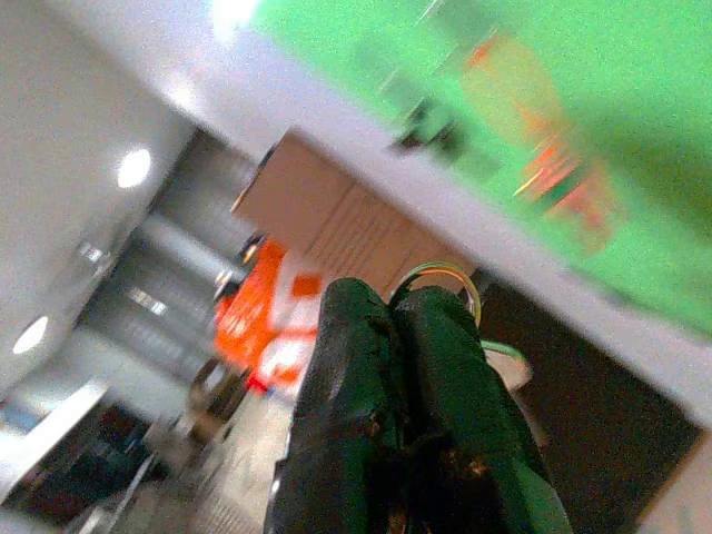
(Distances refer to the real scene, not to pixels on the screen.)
<question>Please estimate how far the spot at pixel (397, 29) lies from the spot at pixel (573, 33).</question>
<answer>That's roughly 8.9 centimetres.</answer>
<question>Depth to the spot at pixel (397, 29), please.</question>
<answer>Maybe 20.0 centimetres.</answer>
<question>Compare the spot at pixel (688, 90) with the spot at pixel (596, 274): which one is closer to the camera?</question>
<answer>The spot at pixel (688, 90), it seems.</answer>
<question>Where along the depth axis is the spot at pixel (418, 75), counting from the camera?</question>
<answer>The depth is 23.0 centimetres.</answer>
<question>Relative to the camera, is the spot at pixel (361, 219) nearer than the spot at pixel (573, 33)? (yes/no)</question>
<answer>No.</answer>
